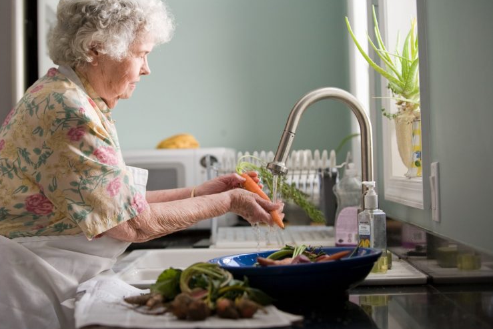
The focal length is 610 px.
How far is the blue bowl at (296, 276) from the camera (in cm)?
89.1
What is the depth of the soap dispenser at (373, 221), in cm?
122.9
